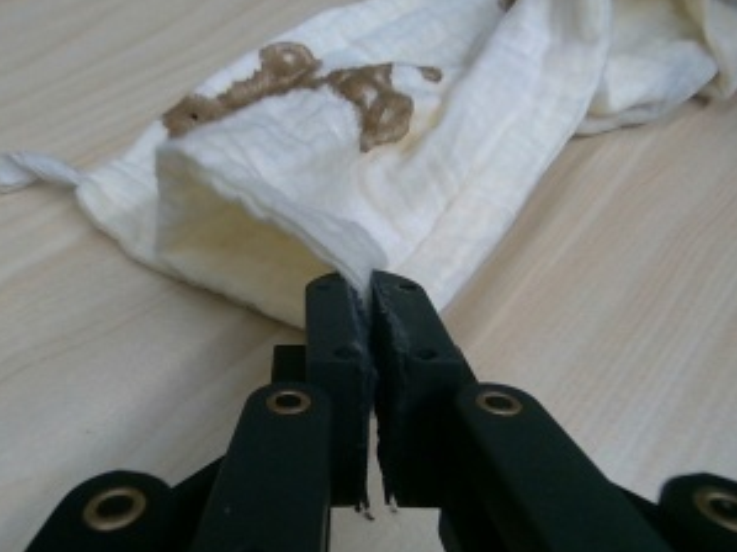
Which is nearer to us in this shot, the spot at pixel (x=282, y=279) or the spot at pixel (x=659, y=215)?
The spot at pixel (x=282, y=279).
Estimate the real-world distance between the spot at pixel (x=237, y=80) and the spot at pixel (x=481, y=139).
About 9.0 centimeters.
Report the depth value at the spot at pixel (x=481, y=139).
About 17.7 centimeters.
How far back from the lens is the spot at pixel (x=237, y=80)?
About 19.4 centimeters.
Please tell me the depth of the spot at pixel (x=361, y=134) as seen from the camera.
About 16.2 centimeters.
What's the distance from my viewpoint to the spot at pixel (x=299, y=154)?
About 14.0 centimeters.
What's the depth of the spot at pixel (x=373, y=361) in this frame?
About 9.1 centimeters.
